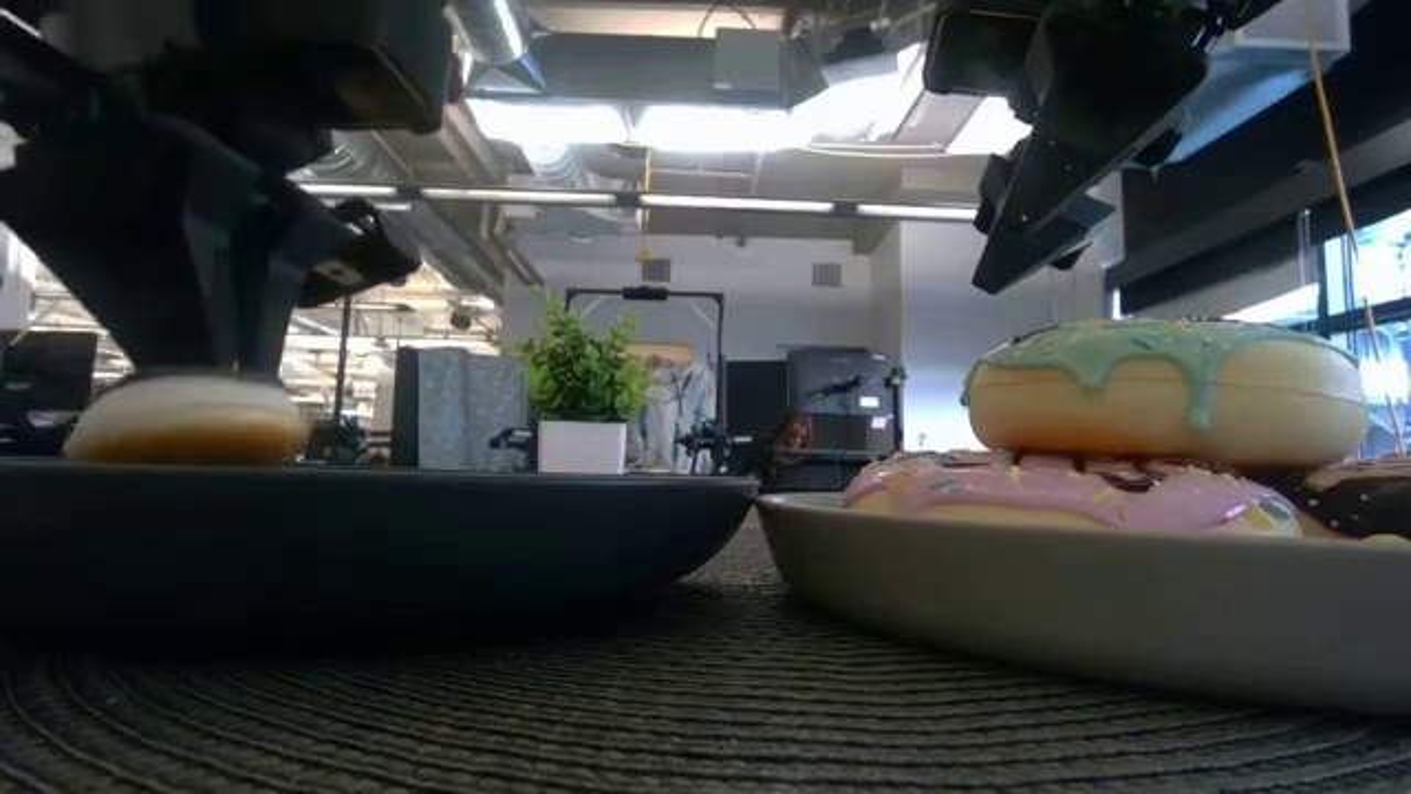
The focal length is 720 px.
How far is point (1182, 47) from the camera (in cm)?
24.0
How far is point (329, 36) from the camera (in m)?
0.19
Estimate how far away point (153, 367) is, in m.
0.19
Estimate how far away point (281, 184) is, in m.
0.24
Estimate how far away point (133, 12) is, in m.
0.20
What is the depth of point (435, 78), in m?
0.22
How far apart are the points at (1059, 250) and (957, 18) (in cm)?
10.8
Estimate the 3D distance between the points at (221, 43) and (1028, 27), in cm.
29.5
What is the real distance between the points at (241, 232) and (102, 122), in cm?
5.0
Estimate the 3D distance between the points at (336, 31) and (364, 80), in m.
0.02
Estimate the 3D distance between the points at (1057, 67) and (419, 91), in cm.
21.9
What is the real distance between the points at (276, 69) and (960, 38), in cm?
26.7
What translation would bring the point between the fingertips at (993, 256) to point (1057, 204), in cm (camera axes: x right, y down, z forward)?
1.5, -1.5, -2.0
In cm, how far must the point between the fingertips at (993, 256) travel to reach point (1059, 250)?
5.1
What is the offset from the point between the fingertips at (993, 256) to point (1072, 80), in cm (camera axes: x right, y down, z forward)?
2.2, -6.1, -1.8
